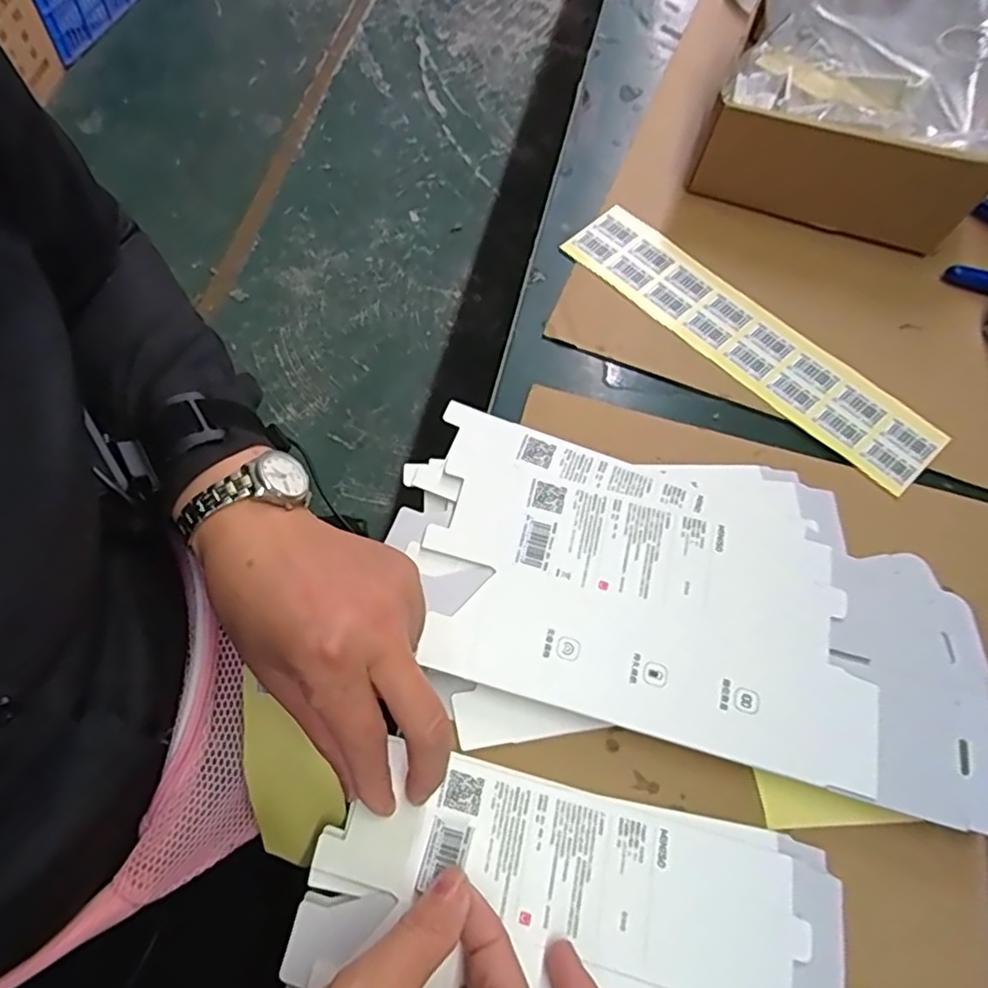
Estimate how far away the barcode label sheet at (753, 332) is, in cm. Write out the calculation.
Opposite edges: (582, 228), (924, 471)
True size ≈ 27.1 cm
Size in pixels = sqrt((924 - 582)^2 + (471 - 228)^2) = 420 px
Focal length ≈ 650 px
Depth = focal length * true size / size in pixels = 650 * 27.1 / 420 = 41.9 cm
